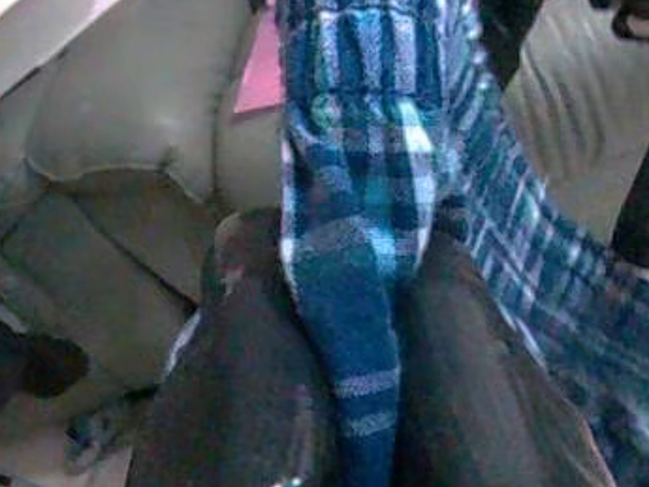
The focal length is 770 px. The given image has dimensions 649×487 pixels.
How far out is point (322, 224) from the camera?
0.070 metres

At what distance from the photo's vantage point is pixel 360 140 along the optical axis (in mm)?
73

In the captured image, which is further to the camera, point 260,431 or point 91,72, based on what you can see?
point 91,72

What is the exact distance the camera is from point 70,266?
1.021 meters

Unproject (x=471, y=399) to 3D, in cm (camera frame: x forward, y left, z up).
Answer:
(6.2, -1.2, -1.2)

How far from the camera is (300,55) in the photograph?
0.078 m

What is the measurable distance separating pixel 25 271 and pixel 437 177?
1036 millimetres

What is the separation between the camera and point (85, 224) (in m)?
0.980

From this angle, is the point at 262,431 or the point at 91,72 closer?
the point at 262,431

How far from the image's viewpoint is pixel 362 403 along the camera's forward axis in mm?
64

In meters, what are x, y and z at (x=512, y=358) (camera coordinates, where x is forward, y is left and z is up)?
(0.066, -0.016, -0.010)

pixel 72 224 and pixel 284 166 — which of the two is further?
pixel 72 224

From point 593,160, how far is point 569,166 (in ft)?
0.095

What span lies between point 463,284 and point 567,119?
0.822 meters

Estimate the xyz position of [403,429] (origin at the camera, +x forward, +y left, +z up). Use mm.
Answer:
(63, -6, -15)

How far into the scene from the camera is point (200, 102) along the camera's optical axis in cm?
95.4

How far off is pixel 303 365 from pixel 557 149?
85.3 cm

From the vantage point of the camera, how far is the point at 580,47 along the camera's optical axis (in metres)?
0.816

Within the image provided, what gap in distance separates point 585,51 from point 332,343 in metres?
0.828

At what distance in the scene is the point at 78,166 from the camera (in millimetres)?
899
